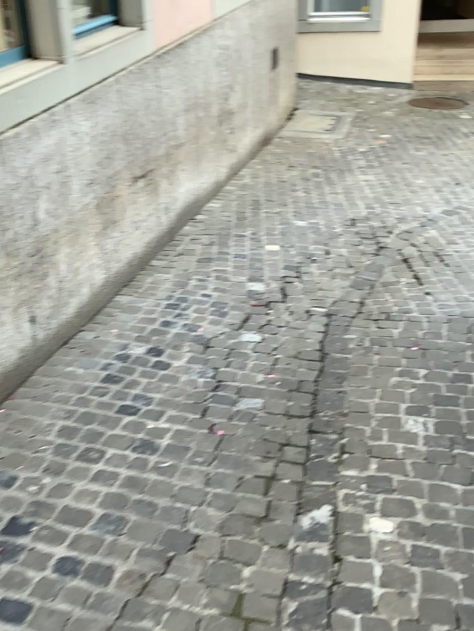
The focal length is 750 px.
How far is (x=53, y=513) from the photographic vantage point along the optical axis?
2.34 m

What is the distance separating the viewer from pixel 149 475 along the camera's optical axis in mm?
2558

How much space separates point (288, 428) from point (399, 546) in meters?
0.72

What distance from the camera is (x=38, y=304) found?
320 centimetres

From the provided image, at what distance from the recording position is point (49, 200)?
3214mm

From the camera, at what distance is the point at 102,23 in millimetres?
4179

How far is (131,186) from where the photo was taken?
417 centimetres

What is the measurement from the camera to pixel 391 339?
3.63 m

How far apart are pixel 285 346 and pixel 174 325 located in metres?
0.56

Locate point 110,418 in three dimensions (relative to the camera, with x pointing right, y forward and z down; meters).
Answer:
(-0.49, 2.88, 0.40)

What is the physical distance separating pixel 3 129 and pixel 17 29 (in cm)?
66

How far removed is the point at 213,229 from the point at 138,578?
3146 mm

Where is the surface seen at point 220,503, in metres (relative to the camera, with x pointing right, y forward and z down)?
(-0.05, 2.44, 0.61)

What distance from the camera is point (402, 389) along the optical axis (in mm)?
3172

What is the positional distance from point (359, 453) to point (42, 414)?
1.21 m

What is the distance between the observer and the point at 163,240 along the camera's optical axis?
184 inches

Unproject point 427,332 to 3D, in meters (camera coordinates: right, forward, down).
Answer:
(0.92, 3.70, 0.08)

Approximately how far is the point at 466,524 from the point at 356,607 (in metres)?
0.51
